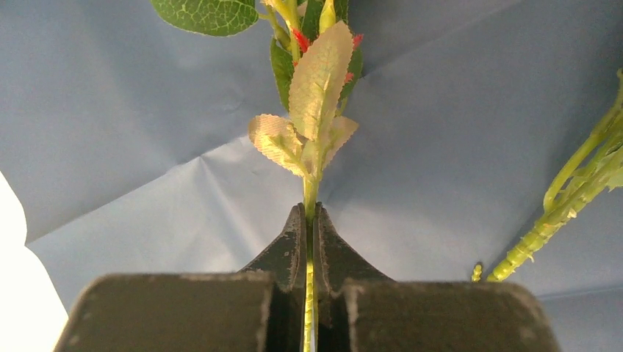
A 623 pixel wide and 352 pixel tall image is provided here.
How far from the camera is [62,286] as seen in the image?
257 millimetres

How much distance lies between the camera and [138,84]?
0.175 metres

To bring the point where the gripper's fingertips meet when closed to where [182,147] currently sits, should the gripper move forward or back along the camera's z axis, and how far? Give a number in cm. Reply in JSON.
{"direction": "forward", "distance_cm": 2.6}

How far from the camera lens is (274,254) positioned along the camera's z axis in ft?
0.292

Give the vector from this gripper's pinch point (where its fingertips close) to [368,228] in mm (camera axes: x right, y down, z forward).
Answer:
(28, 9, 6)

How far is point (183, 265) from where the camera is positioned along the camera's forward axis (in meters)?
0.204

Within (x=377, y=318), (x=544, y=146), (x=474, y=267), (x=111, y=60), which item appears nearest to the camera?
(x=377, y=318)

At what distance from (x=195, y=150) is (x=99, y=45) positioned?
0.272 ft

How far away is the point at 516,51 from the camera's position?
0.376ft

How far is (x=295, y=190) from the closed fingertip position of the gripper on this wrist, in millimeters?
16

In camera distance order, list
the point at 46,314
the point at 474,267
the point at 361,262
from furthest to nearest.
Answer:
the point at 46,314, the point at 474,267, the point at 361,262

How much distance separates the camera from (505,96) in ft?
0.394

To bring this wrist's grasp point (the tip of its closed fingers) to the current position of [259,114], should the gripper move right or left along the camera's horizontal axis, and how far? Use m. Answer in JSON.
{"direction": "left", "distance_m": 0.025}

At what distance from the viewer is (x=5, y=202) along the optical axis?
10.19 inches

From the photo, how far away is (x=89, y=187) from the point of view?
21.5cm

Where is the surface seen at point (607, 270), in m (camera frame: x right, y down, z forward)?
(0.122, 0.039, 0.130)

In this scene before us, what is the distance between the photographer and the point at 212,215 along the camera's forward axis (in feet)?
0.598

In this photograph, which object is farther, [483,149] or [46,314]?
[46,314]

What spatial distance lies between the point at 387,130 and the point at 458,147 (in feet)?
0.098

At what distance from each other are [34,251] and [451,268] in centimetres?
30.7

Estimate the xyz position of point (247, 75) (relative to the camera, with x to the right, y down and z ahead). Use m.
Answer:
(-0.032, -0.048, 0.151)

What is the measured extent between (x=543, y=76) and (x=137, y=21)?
0.189 meters

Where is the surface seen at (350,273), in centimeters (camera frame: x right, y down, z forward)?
(0.8, 2.3, 7.5)

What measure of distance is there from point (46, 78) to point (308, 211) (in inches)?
7.82

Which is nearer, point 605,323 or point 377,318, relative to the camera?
point 377,318

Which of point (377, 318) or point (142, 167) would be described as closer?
point (377, 318)

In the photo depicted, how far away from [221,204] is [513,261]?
146 millimetres
